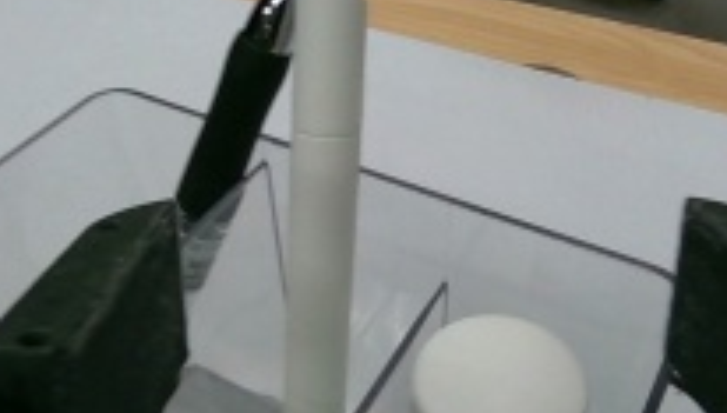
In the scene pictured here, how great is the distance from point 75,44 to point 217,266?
271 millimetres

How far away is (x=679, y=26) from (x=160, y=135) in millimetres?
1554

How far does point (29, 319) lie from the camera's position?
0.233 ft

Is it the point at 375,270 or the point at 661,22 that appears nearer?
the point at 375,270

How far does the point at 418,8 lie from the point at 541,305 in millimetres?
333

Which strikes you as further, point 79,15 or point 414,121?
point 79,15

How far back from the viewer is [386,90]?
0.346 meters

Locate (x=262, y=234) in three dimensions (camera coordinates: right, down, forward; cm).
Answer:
(-2.2, 0.6, 16.6)

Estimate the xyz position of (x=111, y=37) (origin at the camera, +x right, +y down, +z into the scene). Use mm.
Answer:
(-129, -87, 391)

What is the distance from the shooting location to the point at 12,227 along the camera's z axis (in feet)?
0.510

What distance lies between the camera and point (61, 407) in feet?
0.218

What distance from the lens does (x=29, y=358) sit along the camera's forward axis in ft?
0.215

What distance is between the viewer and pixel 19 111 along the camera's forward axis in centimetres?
34.4

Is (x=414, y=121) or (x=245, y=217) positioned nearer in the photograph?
(x=245, y=217)

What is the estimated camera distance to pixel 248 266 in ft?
0.551

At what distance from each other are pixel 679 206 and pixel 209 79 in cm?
21.1

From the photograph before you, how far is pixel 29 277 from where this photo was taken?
162mm

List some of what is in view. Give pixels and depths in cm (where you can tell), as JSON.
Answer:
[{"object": "white pen", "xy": [326, 199], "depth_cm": 11.8}, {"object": "clear organiser", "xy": [58, 153]}, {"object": "black pen", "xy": [234, 128], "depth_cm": 14.6}]
